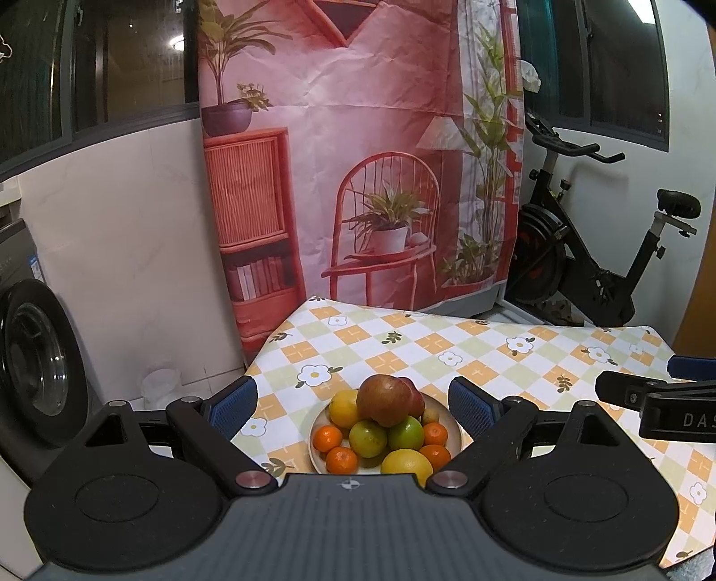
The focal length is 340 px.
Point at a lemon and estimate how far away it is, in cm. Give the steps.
Position in the image: (341, 408)
Edges: (341, 390), (345, 428)
Size in pixels = √((345 − 341)² + (428 − 390)²) = 38 px
Physical size ≈ 4.9 cm
Distance = focal length × physical size / size in pixels = 340 × 4.9 / 38 = 43.8 cm
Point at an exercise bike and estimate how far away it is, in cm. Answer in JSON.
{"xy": [543, 269], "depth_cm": 139.0}
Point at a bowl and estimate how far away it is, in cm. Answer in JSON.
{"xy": [366, 465], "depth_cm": 37.3}
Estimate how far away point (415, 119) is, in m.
0.921
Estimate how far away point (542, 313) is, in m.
1.486
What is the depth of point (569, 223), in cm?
121.6
